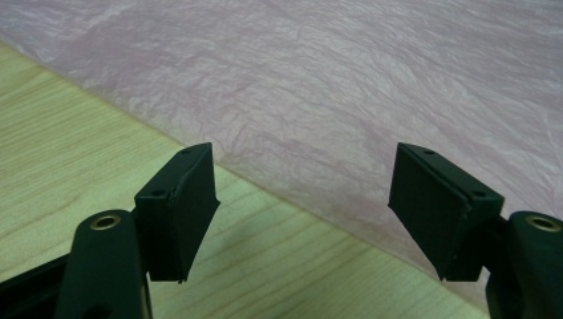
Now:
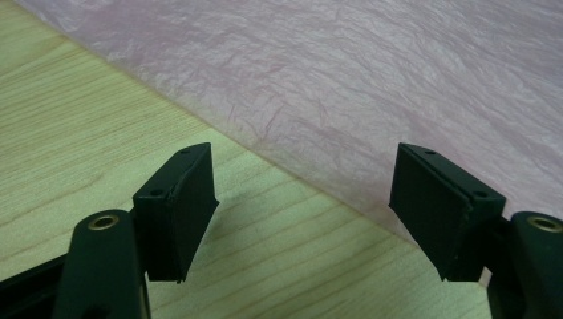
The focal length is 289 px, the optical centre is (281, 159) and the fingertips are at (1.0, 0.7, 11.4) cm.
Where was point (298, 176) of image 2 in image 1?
[261, 186]
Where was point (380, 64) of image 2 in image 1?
[338, 78]
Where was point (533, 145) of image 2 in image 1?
[476, 146]
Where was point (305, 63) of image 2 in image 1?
[269, 81]
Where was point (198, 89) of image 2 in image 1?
[169, 110]
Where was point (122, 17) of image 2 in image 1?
[97, 46]
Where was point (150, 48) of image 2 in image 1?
[124, 74]
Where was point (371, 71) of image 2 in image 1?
[329, 85]
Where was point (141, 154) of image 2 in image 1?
[116, 174]
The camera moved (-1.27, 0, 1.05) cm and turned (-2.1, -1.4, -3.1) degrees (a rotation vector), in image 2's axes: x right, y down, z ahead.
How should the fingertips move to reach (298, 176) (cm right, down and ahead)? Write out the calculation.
Same point in image 1: (261, 186)
Lens distortion: small
With the camera's turn undone = (261, 186) rotated by (2.1, 1.4, 3.1) degrees = (267, 174)
Parallax in x = 267 - 298 = -31 px
Pixels from centre = 267 - 281 = -14 px
Depth = (focal length × move right - pixels from centre × move ahead) / parallax = (289 × (-1.27) - (-14) × 1.05) / (-31) = (-367.03 - (-14.7)) / (-31) = -352.33 / (-31) = 11.4 cm
Right of the camera = (x - centre x) × depth / focal length = (298 - 281) × 11.4 / 289 = 0.7 cm
Down from the camera = (y - centre y) × depth / focal length = (176 - 159) × 11.4 / 289 = 0.7 cm
From the fingertips = (right, down, depth) - fingertips = (0.7, 0.7, 11.4) - (1.0, 0.7, 11.4) = (-0.3, 0.0, 0.0) cm
Between the fingers? yes
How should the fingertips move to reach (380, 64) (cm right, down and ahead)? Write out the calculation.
Same point in image 1: (338, 78)
Lens distortion: small
With the camera's turn undone = (338, 78) rotated by (2.1, 1.4, 3.1) degrees = (351, 69)
Parallax in x = 351 - 380 = -29 px
Pixels from centre = 351 - 281 = 70 px
Depth = (focal length × move right - pixels from centre × move ahead) / parallax = (289 × (-1.27) - 70 × 1.05) / (-29) = (-367.03 - 73.5) / (-29) = -440.53 / (-29) = 15.2 cm
Right of the camera = (x - centre x) × depth / focal length = (380 - 281) × 15.2 / 289 = 5.2 cm
Down from the camera = (y - centre y) × depth / focal length = (64 - 159) × 15.2 / 289 = -5.0 cm
From the fingertips = (right, down, depth) - fingertips = (5.2, -5.0, 15.2) - (1.0, 0.7, 11.4) = (4.2, -5.7, 3.8) cm
Between the fingers? no
